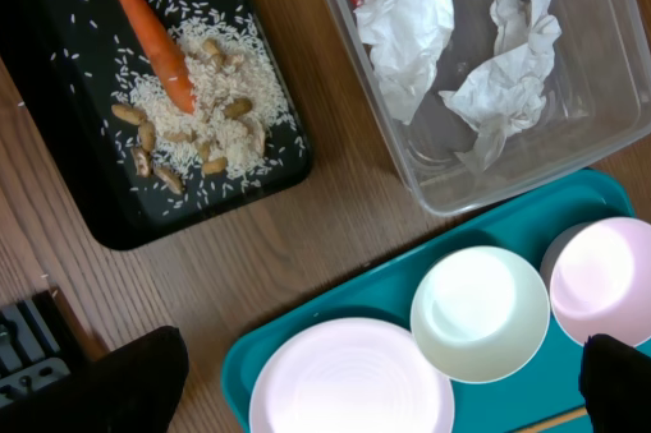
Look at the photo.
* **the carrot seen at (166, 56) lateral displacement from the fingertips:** Left: 17.0 cm
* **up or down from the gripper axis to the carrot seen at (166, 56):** Up
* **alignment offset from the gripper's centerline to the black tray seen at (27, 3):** Left: 28.5 cm, then up: 7.2 cm
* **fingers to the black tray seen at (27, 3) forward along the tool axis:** 29.4 cm
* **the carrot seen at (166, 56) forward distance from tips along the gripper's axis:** 26.8 cm
